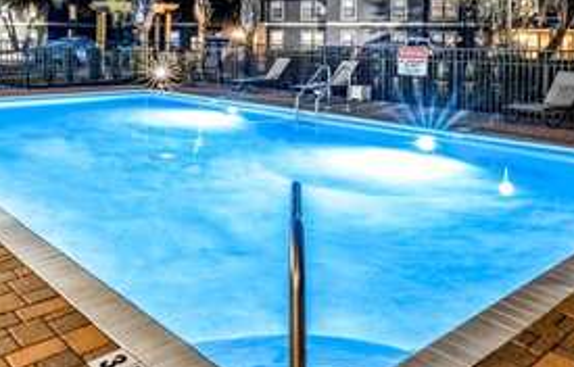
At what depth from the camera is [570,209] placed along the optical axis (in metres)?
6.64

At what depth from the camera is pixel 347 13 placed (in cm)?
4020

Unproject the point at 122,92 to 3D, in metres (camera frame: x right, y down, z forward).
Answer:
(-3.80, -2.12, 15.19)

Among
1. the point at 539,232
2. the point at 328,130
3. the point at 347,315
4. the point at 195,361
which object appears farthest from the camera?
the point at 328,130

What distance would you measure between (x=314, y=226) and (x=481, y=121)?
17.5 feet

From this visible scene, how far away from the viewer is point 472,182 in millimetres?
7641

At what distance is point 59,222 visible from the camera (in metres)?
6.42

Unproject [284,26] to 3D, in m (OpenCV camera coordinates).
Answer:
(-0.10, -10.45, 42.71)

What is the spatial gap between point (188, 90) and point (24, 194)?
865 centimetres

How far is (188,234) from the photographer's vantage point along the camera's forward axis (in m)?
6.13

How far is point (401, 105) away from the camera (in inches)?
507

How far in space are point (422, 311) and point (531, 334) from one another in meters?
1.82

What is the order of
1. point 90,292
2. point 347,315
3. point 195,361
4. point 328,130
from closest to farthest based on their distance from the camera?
point 195,361, point 90,292, point 347,315, point 328,130

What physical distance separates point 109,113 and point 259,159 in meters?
5.27

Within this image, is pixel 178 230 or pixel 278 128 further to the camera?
pixel 278 128

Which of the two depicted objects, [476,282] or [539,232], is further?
[539,232]

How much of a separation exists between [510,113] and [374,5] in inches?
1175

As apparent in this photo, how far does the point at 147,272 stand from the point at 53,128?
723cm

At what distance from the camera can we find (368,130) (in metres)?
10.3

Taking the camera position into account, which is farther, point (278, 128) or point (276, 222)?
point (278, 128)

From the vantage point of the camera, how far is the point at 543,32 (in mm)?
31622

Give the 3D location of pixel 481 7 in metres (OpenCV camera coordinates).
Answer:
(7.37, -6.70, 24.17)

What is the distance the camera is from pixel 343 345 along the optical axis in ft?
13.6
